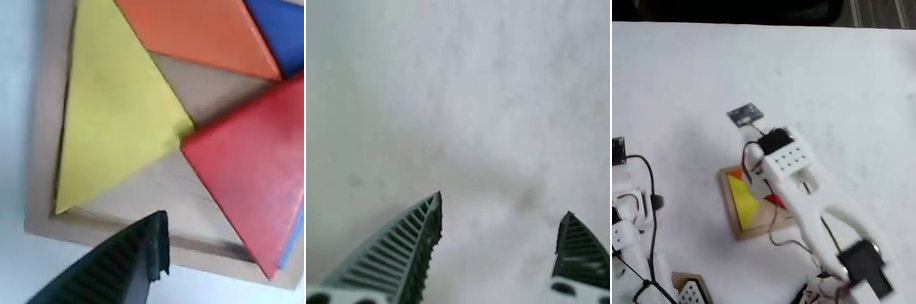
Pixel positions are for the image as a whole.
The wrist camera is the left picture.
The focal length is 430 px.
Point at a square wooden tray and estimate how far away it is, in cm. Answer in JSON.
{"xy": [53, 73], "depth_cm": 16.2}
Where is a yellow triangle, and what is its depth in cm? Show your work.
Location: (110, 112)
Edge pixels: (68, 84), (176, 96)
Size in the image = √((176 - 68)² + (96 - 84)²) = 109 px
Physical size ≈ 3.9 cm
Distance from the camera = focal length × physical size / size in the image = 430 × 3.9 / 109 = 15.4 cm
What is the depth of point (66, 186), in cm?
17.7
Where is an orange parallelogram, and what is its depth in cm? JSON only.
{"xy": [181, 11], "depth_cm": 14.7}
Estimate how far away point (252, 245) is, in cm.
17.9
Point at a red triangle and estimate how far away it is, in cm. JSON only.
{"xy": [275, 154], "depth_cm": 16.2}
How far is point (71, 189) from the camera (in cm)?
17.8
